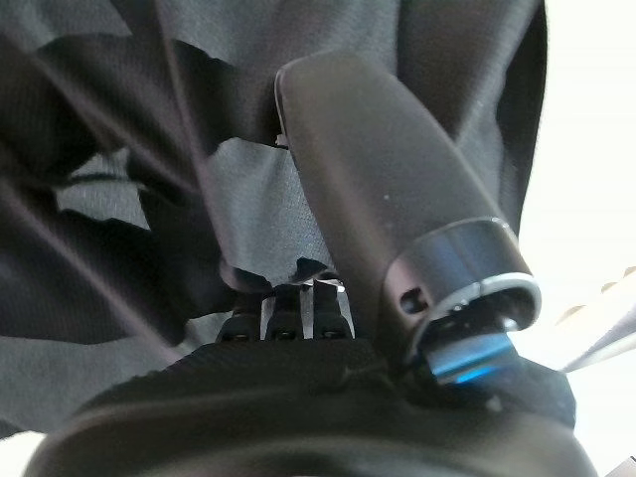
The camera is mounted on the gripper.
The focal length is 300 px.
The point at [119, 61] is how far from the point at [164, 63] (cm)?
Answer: 1.5 centimetres
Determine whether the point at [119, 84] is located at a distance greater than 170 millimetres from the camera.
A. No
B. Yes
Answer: A
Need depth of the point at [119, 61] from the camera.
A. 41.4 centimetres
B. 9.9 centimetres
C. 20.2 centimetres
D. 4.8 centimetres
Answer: B
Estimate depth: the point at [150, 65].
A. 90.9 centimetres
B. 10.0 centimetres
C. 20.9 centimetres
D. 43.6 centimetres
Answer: B
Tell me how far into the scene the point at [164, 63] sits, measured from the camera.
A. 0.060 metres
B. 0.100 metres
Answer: B
